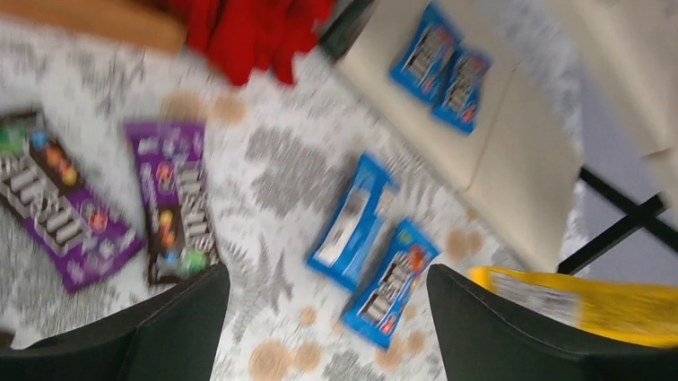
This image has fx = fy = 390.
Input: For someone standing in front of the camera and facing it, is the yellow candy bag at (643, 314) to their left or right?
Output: left
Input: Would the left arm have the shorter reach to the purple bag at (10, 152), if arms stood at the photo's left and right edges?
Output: yes
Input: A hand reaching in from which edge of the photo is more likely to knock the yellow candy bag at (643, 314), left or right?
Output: right
